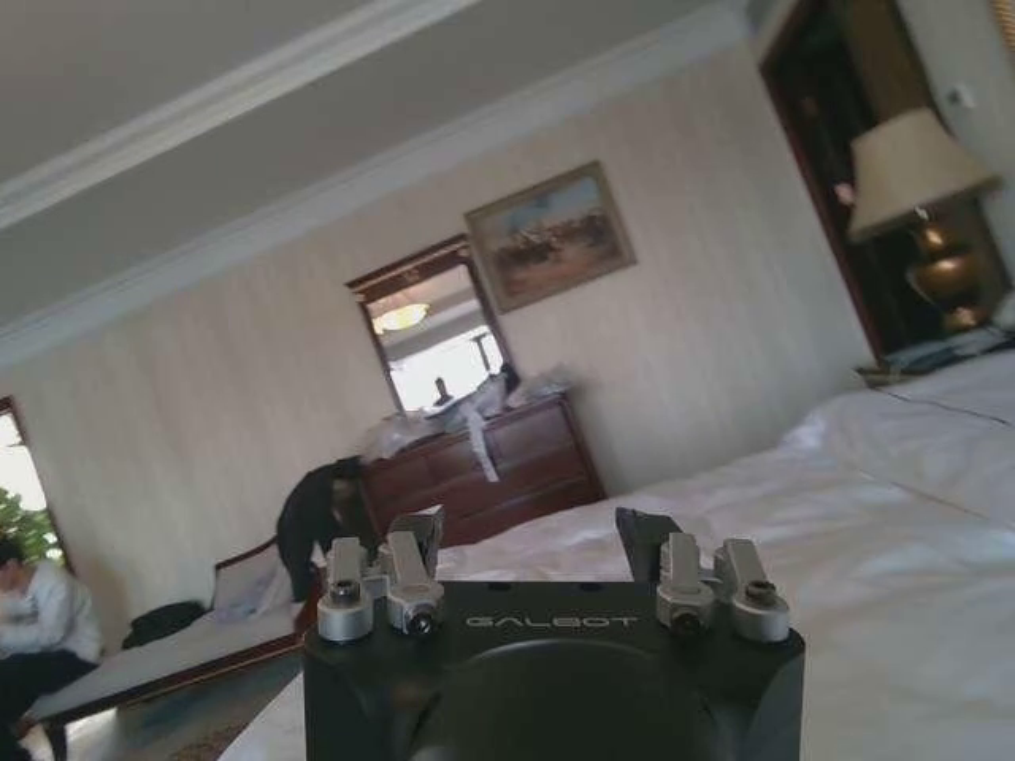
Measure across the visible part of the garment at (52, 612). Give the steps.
Actual span ≈ 42.0 cm
Edge pixels: (49, 650), (57, 566)
Span in the image = sqrt((57 - 49)^2 + (650 - 566)^2) = 84 px
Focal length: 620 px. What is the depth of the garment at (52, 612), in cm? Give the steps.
Depth = focal length * actual span / span in the image = 620 * 42.0 / 84 = 310.0 cm
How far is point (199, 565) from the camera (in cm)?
383.5
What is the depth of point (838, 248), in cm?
323.0
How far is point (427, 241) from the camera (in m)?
3.610
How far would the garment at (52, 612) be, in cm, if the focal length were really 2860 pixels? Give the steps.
Depth = focal length * actual span / span in the image = 2860 * 42.0 / 84 = 1430.0 cm
